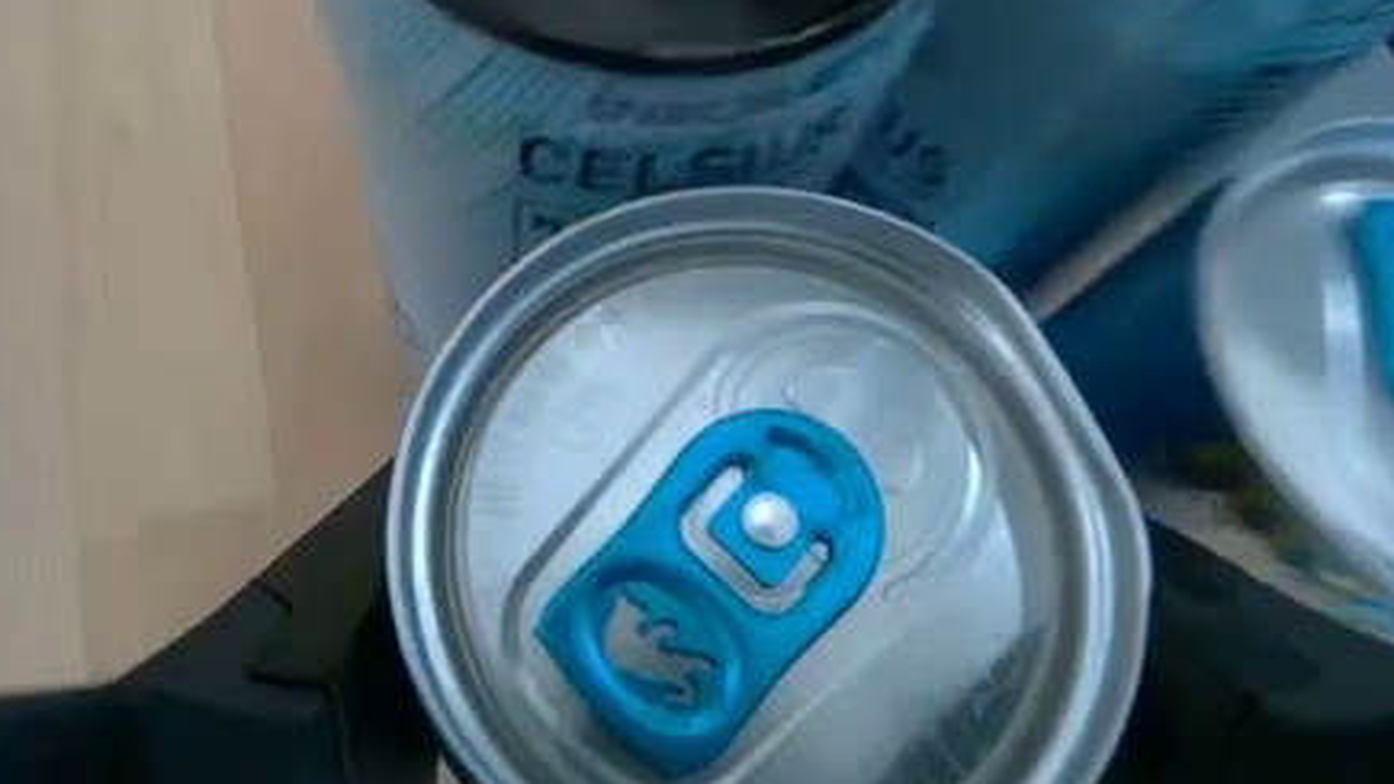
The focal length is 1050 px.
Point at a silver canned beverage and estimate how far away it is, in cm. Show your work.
Pixel: (769, 563)
Opposite edges: (390, 551), (1145, 551)
Apparent size = 1145 − 390 = 755 px
Real size ≈ 5.2 cm
Distance from the camera = focal length × real size ÷ apparent size = 1050 × 5.2 ÷ 755 = 7.2 cm
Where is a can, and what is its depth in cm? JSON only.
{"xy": [1347, 351], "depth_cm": 9.9}
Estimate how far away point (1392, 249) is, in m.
0.102
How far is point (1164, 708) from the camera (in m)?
0.073
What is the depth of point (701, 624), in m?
0.069
